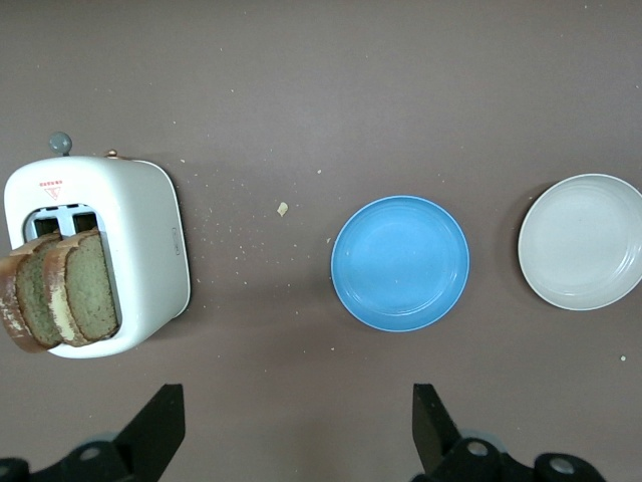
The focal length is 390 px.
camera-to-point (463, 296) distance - 58.7 cm
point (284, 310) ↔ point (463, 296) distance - 27.2 cm
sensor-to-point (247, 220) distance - 56.8 cm
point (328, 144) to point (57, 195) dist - 33.5 cm
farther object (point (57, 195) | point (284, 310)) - point (284, 310)
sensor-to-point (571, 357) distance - 60.1 cm
